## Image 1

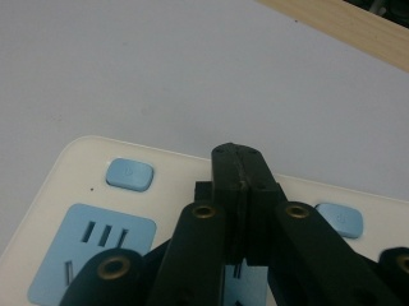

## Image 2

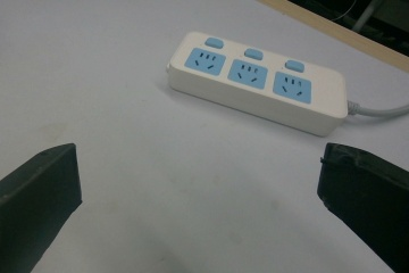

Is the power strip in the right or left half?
right
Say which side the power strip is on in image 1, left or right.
left
